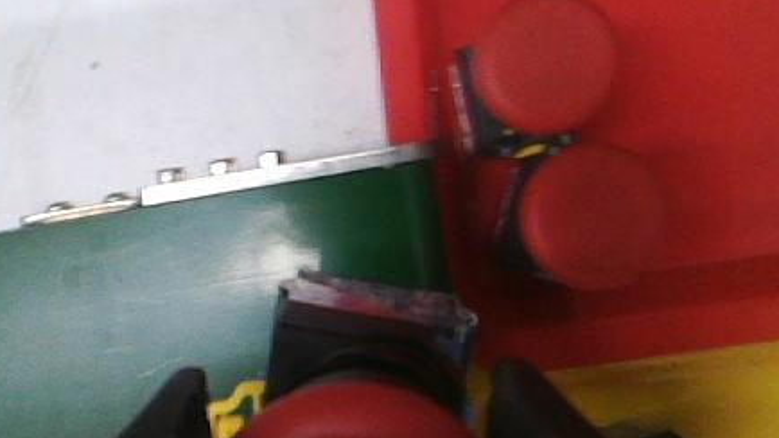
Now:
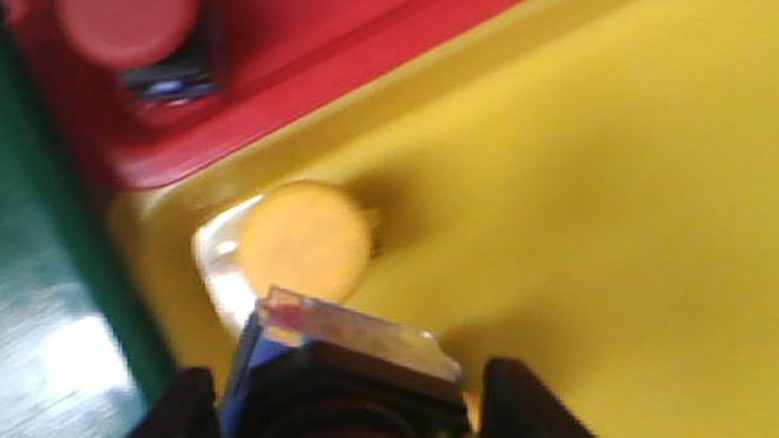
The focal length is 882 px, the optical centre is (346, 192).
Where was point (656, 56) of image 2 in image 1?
out of view
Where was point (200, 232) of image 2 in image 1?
hidden
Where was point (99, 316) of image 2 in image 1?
out of view
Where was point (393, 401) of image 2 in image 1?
on the gripper
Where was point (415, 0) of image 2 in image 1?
out of view
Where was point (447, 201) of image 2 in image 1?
out of view
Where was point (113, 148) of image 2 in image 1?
hidden
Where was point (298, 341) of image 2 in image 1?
moved
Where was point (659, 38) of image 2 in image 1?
out of view
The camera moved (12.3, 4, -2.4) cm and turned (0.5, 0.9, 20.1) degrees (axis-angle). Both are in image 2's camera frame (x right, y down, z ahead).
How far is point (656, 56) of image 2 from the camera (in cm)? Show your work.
In image 1: out of view, so can't triangulate
Depth by eye ~ 32.3 cm
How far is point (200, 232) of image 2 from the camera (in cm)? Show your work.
In image 1: hidden, so can't triangulate
Depth by eye ~ 32.2 cm
